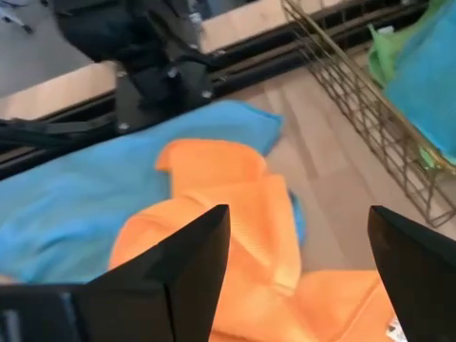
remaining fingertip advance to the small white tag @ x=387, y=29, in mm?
Approximately 309 millimetres.

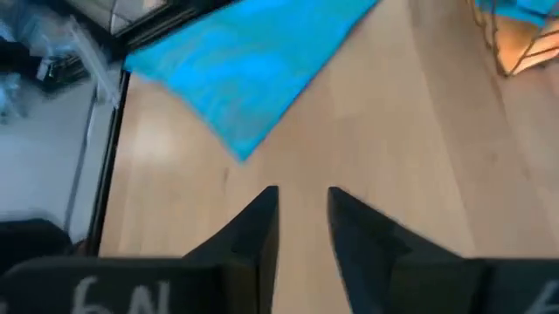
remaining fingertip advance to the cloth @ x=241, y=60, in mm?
Approximately 317 millimetres.

